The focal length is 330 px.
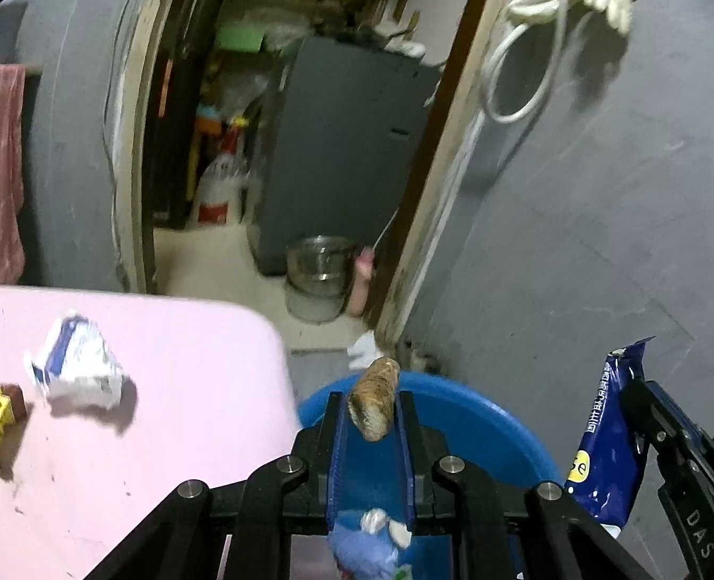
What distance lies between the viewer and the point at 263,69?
1.355 metres

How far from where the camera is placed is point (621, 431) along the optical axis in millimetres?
107

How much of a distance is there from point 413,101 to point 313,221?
0.541 meters

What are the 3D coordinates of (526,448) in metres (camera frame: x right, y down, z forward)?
(0.174, 0.159, 0.269)

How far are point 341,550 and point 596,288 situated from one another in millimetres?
593

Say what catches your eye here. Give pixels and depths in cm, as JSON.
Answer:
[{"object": "blue tub", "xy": [477, 417], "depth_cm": 31.1}, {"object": "grey cabinet", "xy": [343, 147], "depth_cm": 97.4}, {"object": "pink table", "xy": [180, 386], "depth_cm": 16.5}, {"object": "dark blue snack wrapper", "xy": [603, 449], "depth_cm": 10.6}, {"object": "steel pot", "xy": [321, 264], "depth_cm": 93.9}, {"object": "grey wall", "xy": [630, 226], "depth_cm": 40.6}]

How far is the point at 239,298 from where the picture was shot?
103.9 centimetres

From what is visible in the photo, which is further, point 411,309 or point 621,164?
point 411,309

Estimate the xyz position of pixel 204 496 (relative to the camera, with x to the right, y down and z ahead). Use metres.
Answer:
(-0.037, 0.048, 0.060)

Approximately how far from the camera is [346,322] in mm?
1061

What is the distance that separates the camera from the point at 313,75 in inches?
31.65

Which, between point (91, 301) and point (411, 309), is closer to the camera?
point (91, 301)

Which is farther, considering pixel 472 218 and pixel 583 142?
pixel 472 218

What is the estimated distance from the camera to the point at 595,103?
0.437 m

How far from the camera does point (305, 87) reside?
818mm

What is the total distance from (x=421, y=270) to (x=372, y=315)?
0.242 metres

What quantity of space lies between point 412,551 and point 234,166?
1.548 meters

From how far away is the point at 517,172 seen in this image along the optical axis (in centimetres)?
66.0
